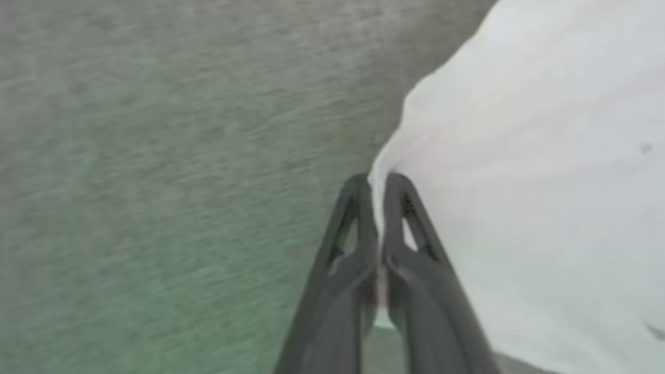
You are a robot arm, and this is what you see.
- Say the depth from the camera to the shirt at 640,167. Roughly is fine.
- Approximately 11 centimetres
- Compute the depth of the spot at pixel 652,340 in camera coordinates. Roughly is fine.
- Approximately 11 centimetres
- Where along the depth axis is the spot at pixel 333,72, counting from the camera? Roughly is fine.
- Approximately 11 centimetres
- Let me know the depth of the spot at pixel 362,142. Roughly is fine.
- Approximately 11 centimetres
